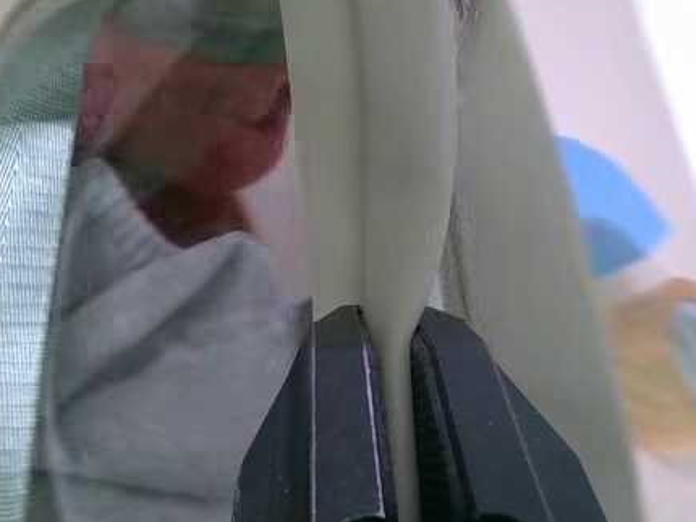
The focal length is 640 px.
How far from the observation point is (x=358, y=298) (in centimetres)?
9.1

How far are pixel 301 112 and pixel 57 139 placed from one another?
5.4 centimetres

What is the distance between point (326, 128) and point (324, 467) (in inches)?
2.39

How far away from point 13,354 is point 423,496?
8.0 centimetres

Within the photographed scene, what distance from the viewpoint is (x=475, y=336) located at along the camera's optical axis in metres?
0.078

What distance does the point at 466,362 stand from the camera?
0.239 ft

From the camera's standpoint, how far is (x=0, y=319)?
0.364 ft

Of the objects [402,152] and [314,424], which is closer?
[314,424]

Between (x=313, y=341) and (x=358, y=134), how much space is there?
0.123 ft

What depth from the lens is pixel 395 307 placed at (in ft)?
0.274

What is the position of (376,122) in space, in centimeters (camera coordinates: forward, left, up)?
(9.6, -0.4, 2.0)

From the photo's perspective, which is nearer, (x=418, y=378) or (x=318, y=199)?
(x=418, y=378)

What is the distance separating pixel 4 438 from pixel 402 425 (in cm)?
7.0

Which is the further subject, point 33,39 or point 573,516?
point 33,39

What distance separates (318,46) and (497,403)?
0.067m

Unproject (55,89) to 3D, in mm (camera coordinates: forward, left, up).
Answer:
(128, 59, 35)

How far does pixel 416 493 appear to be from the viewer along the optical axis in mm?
70

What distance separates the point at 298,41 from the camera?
0.354ft

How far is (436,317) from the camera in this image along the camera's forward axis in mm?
84

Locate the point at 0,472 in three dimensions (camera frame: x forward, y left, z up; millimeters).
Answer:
(99, 57, -35)

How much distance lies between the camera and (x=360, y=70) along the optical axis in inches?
3.96
